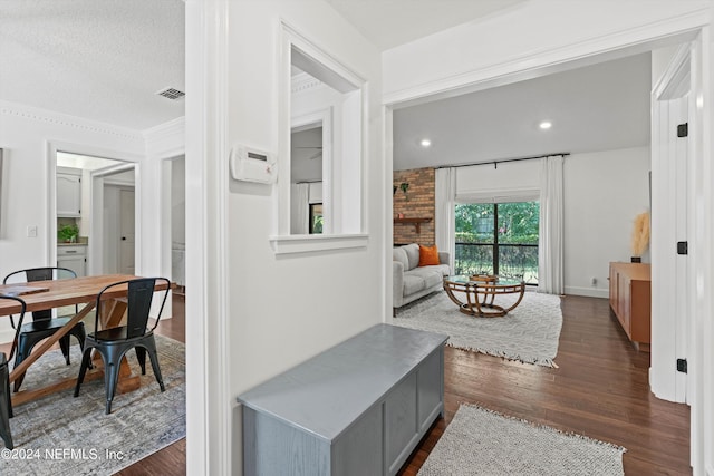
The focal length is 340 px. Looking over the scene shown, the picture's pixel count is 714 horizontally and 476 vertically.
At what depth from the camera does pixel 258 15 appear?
1.49 metres

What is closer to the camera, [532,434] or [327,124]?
[532,434]

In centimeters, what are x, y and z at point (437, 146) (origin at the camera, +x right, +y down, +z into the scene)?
(133, -151, 557)

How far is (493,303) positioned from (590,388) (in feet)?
8.12

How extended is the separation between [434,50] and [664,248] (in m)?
2.03

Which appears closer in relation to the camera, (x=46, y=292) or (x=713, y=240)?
(x=713, y=240)

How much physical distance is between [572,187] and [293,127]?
536 centimetres

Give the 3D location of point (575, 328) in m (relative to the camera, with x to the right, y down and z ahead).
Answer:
(2.53, 1.05, 3.93)

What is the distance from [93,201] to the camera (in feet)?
18.1

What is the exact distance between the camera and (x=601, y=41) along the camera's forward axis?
168 cm

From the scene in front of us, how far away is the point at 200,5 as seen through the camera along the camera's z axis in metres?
1.29

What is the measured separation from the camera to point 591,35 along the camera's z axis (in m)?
1.70

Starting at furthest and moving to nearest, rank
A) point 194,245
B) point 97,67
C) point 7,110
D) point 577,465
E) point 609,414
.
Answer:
point 7,110 > point 97,67 > point 609,414 > point 577,465 > point 194,245

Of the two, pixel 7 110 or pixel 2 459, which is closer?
pixel 2 459

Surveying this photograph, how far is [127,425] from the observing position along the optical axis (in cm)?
201

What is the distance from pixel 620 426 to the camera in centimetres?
199

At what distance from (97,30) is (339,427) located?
2715 millimetres

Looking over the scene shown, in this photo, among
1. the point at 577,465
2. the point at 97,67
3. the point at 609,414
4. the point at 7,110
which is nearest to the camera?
the point at 577,465

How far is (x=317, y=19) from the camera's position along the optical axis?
1824 mm

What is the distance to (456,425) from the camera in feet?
6.54

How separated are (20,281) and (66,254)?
2.22m

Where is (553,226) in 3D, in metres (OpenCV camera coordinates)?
(3.50, -0.20, 6.01)

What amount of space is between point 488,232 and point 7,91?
7.08 metres
